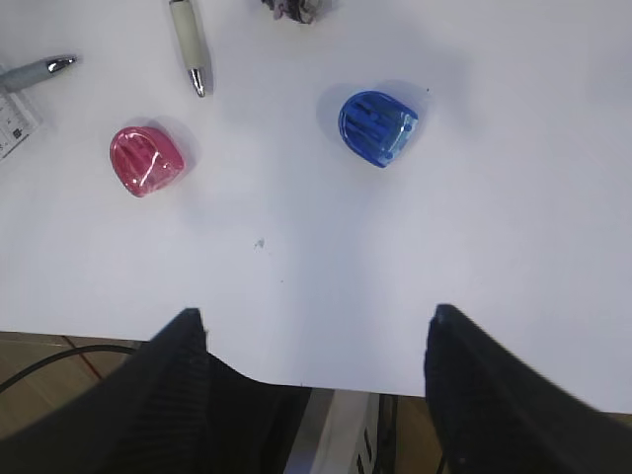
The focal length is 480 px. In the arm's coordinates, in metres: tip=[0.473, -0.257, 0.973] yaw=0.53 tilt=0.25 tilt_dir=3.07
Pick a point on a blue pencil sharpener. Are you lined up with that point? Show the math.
Blue pencil sharpener: pixel (376, 123)
Where the gripper would land: (369, 178)
Offset right in the picture: about 0.003 m
Offset up in the picture: about 0.033 m
Picture right, in the arm's axes = (cos(yaw), sin(yaw)) = (cos(0.53), sin(0.53)) = (0.863, 0.506)
Picture up, in the arm's axes = (-sin(yaw), cos(yaw)) = (-0.506, 0.863)
Move = offset right * picture right + offset up * picture up = 0.003 * (0.863, 0.506) + 0.033 * (-0.506, 0.863) = (-0.014, 0.030) m
Goal = tip + move = (0.473, -0.257) + (-0.014, 0.030) = (0.459, -0.227) m
Distance to move = sqrt((-0.014)^2 + 0.030^2) = 0.033 m
Lined up (within 0.02 m)? 0.033 >= 0.02, so no
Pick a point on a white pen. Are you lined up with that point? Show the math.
White pen: pixel (185, 39)
Where the gripper would land: (369, 178)
Offset right in the picture: about -0.110 m
Offset up in the picture: about 0.078 m
Picture right, in the arm's axes = (cos(yaw), sin(yaw)) = (cos(0.53), sin(0.53)) = (0.863, 0.506)
Picture up, in the arm's axes = (-sin(yaw), cos(yaw)) = (-0.506, 0.863)
Move = offset right * picture right + offset up * picture up = -0.110 * (0.863, 0.506) + 0.078 * (-0.506, 0.863) = (-0.134, 0.012) m
Goal = tip + move = (0.473, -0.257) + (-0.134, 0.012) = (0.339, -0.245) m
Distance to move = sqrt((-0.134)^2 + 0.012^2) = 0.135 m
Lined up (within 0.02 m)? 0.135 >= 0.02, so no
